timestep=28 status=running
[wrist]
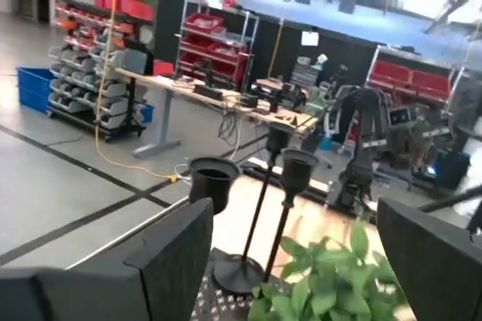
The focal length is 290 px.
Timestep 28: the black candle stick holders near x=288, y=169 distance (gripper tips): 11.4cm
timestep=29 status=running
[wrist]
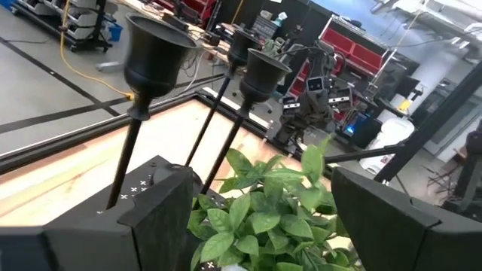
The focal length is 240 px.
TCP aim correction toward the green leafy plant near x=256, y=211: Left 0.1cm, down 4.9cm
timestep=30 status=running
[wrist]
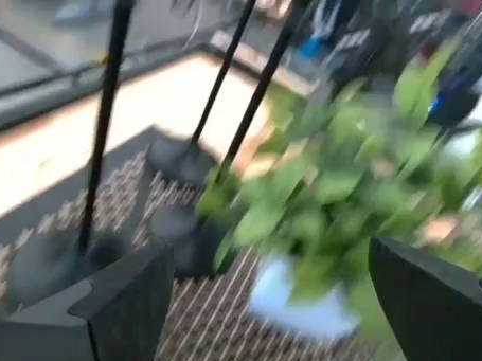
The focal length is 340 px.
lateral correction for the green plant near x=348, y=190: Right
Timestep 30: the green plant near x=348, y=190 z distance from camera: 13.8cm
